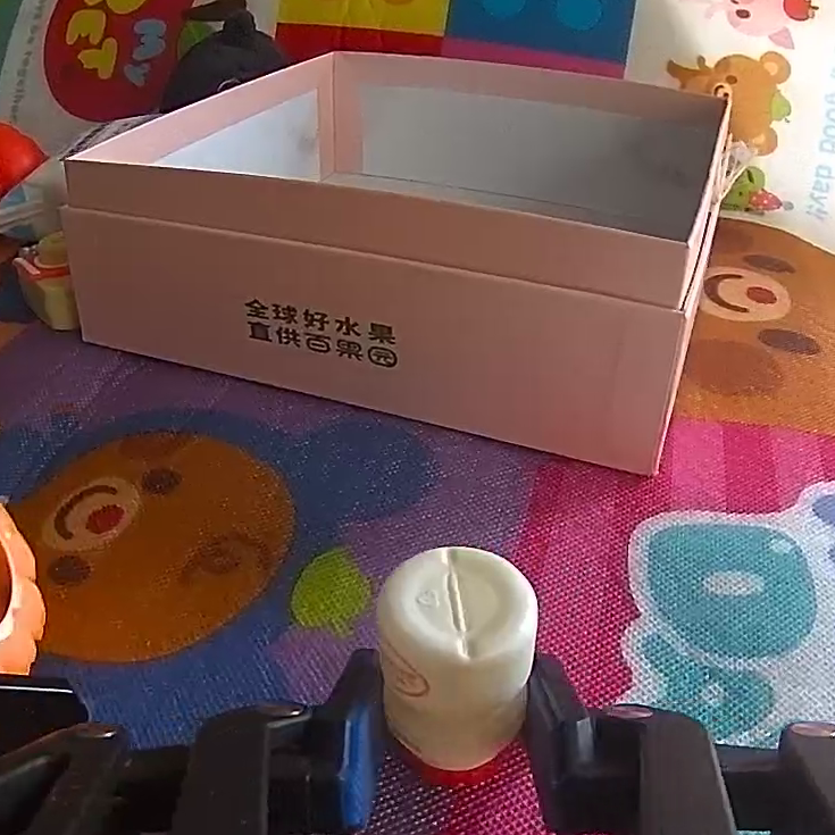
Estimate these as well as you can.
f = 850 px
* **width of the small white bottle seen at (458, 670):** 2 centimetres.
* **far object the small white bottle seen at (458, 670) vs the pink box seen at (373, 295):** The pink box.
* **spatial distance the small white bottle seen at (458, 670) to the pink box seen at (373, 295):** 13 centimetres.
